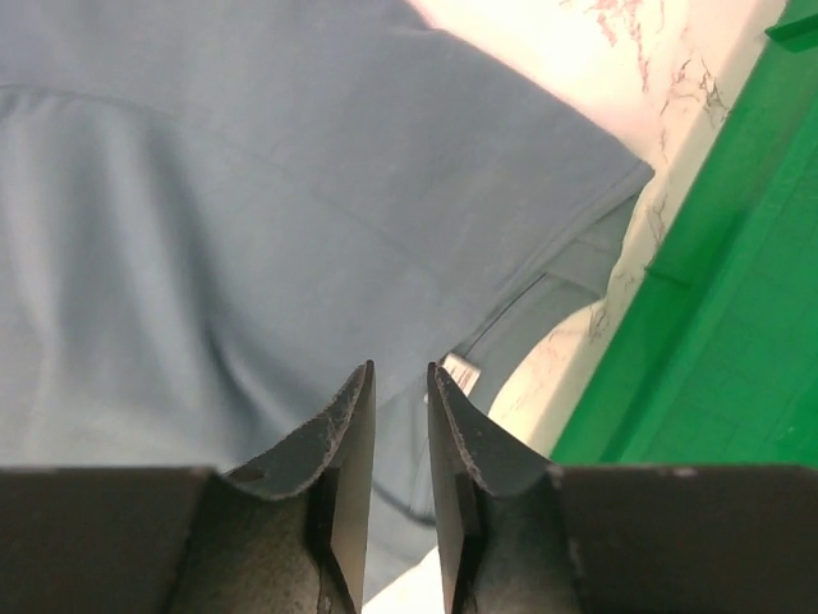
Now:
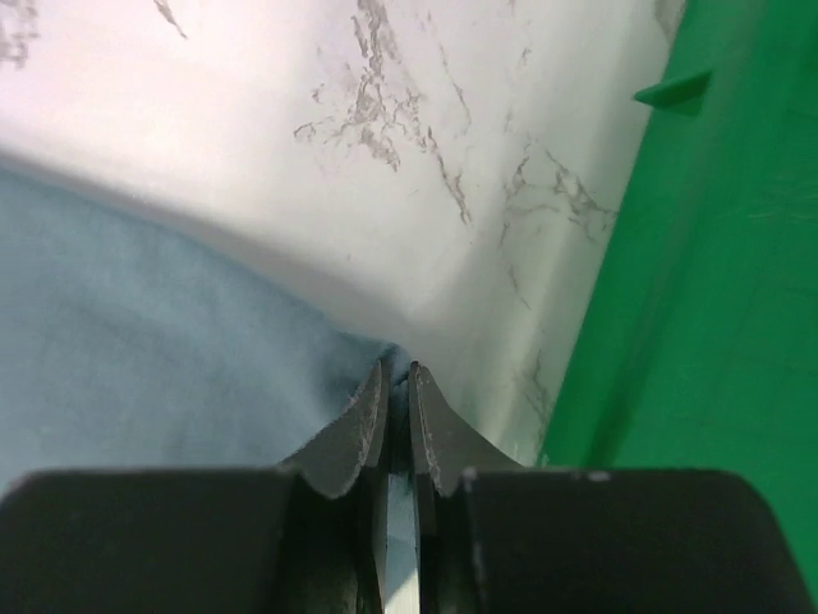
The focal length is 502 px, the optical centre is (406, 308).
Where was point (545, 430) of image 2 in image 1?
[656, 252]
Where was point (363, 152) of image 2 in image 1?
[597, 29]
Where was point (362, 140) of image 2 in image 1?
[598, 20]
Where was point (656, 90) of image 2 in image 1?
[791, 22]
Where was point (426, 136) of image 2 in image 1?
[635, 28]
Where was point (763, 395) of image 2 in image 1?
[787, 258]
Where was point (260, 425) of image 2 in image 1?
[484, 205]
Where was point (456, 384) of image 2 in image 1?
[612, 205]
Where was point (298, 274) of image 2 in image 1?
[537, 102]
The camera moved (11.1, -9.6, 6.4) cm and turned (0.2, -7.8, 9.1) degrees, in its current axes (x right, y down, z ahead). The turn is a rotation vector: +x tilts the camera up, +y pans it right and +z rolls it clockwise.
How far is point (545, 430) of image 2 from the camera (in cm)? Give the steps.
Match in image 1: (656, 252)
Lens distortion: small
Without the rotation = (656, 252) rotated by (-0.2, 7.8, -9.1) degrees = (734, 202)
Shift in y = 202 - 430 = -228 px
Pixels from centre = 202 - 308 = -106 px
Depth = (focal length * move down - pixels from centre * move ahead) / shift = (502 * (-9.6) - (-106) * 6.4) / (-228) = (-4819.2 - (-678.4)) / (-228) = -4140.8 / (-228) = 18.2 cm
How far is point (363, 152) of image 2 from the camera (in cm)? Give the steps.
Match in image 1: (597, 29)
Lens distortion: small
Without the rotation = (597, 29) rotated by (-0.2, 7.8, -9.1) degrees = (629, -19)
Shift in x = 629 - 363 = 266 px
Pixels from centre = 629 - 406 = 223 px
Depth = (focal length * move right - pixels from centre * move ahead) / shift = (502 * 11.1 - 223 * 6.4) / 266 = (5572.2 - 1427.2) / 266 = 4145 / 266 = 15.6 cm
